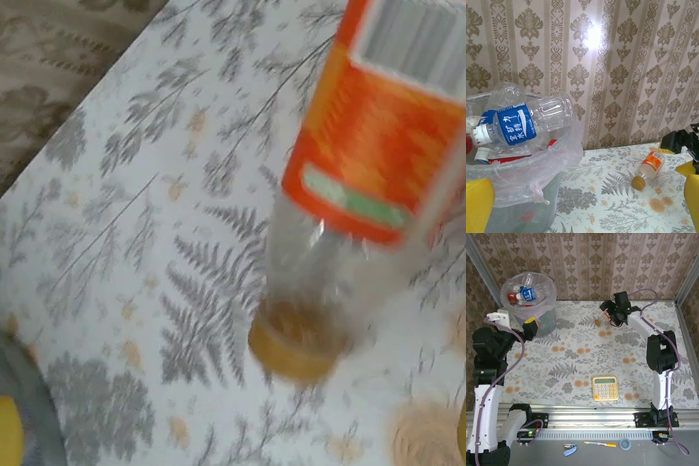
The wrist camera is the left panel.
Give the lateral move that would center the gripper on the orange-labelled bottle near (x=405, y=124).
I'd say 4.8cm right.

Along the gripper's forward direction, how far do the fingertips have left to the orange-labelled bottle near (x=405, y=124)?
Estimated 6.8cm.

